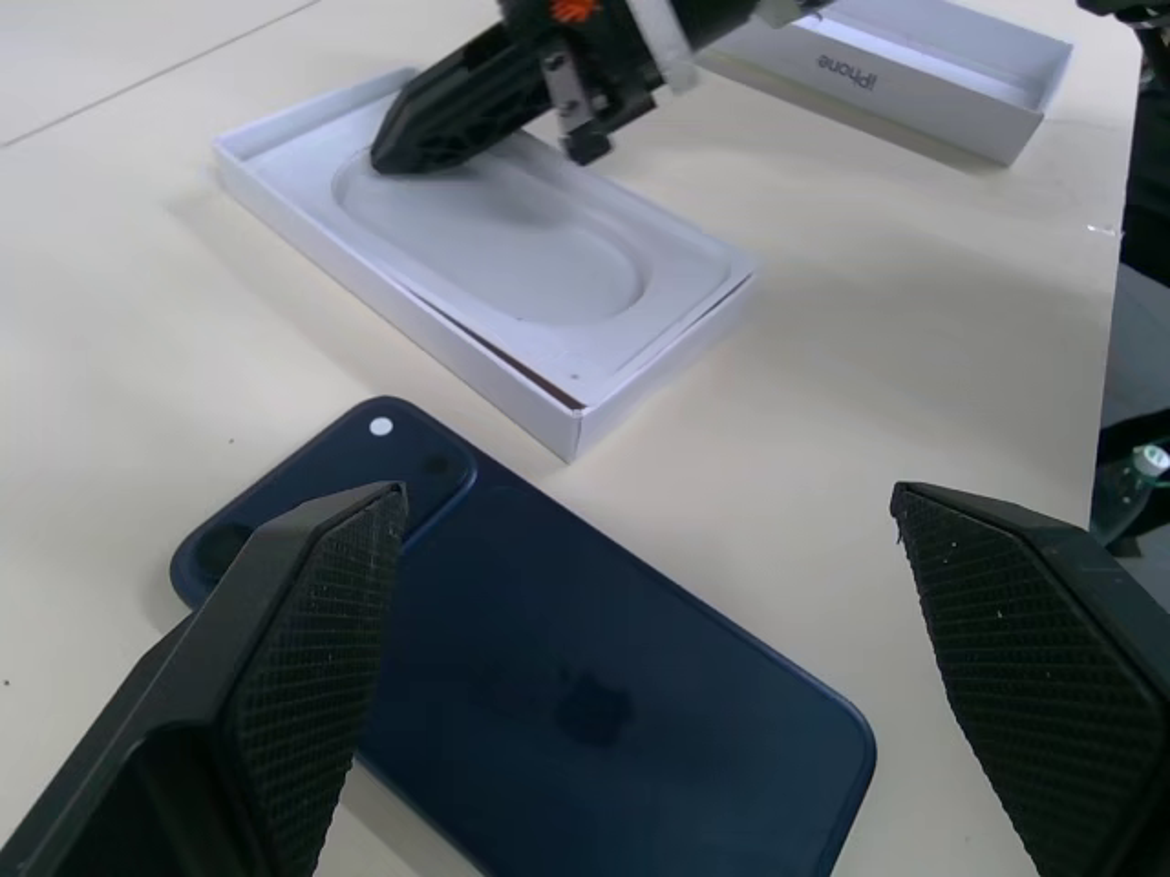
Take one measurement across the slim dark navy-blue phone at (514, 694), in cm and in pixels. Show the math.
True size ≈ 7.5 cm
Edge pixels: (429, 819), (617, 544)
Size in pixels = √((617 - 429)² + (819 - 544)²) = 333 px
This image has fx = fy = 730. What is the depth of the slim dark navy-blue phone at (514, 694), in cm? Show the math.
Distance = focal length × true size / size in pixels = 730 × 7.5 / 333 = 16.4 cm
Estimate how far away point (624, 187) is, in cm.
26.3
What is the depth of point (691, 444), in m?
0.21
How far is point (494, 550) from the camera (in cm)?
18.0
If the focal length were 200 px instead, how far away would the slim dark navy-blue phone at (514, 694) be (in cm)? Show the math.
Distance = focal length × true size / size in pixels = 200 × 7.5 / 333 = 4.5 cm
